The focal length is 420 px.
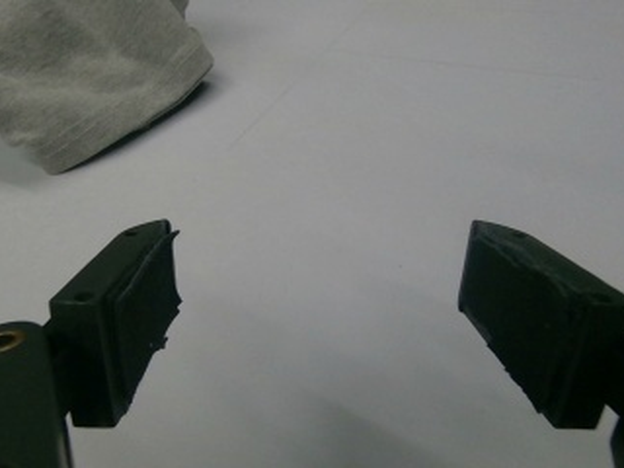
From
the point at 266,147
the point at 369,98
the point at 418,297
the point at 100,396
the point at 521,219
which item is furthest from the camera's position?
the point at 369,98

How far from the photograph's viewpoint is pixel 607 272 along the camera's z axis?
6.33 inches

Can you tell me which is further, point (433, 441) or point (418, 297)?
point (418, 297)

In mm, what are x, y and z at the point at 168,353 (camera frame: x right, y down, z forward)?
(-51, 43, 147)

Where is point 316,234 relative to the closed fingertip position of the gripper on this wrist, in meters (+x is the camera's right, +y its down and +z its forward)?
(0.001, -0.008, 0.071)

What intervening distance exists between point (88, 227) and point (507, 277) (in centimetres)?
18.3

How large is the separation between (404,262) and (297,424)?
7.5cm

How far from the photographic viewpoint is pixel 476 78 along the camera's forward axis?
26.8 cm

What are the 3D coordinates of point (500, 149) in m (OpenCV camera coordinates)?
(0.094, -0.042, 0.218)

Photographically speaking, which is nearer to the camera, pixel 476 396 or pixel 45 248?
pixel 476 396

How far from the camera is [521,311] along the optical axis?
0.271 feet

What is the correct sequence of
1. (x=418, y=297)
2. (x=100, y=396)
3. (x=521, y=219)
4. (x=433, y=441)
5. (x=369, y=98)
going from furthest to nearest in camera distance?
(x=369, y=98) → (x=521, y=219) → (x=418, y=297) → (x=433, y=441) → (x=100, y=396)

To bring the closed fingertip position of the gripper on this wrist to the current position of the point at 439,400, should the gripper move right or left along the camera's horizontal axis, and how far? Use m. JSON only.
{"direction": "right", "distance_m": 0.038}

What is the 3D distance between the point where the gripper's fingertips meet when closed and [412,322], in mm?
56

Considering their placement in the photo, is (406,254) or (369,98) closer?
(406,254)

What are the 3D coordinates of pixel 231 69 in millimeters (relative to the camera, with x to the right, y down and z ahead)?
(-59, -119, 302)

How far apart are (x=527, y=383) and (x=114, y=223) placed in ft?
0.59

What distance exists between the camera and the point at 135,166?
228 mm

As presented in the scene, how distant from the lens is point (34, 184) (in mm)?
223

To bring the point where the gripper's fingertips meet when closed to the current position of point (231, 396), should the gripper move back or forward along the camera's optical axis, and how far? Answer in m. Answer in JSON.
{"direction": "forward", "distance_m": 0.023}

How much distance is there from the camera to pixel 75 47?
0.772ft

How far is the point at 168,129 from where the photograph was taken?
25.2cm

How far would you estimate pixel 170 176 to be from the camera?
0.719 ft

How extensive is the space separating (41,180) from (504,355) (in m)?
0.24

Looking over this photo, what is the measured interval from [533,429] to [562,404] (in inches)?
2.33

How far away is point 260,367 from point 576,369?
3.76 inches

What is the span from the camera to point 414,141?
0.23 metres
